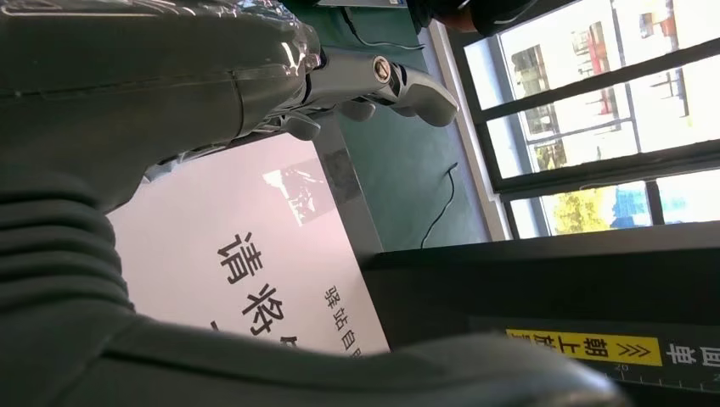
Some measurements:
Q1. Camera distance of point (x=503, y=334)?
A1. 28.7 cm

